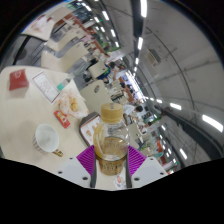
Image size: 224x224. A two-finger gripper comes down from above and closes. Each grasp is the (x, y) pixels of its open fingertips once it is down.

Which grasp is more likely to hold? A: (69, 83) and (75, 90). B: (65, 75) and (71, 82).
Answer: B

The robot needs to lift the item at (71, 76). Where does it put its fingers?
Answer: [[65, 75], [71, 82]]

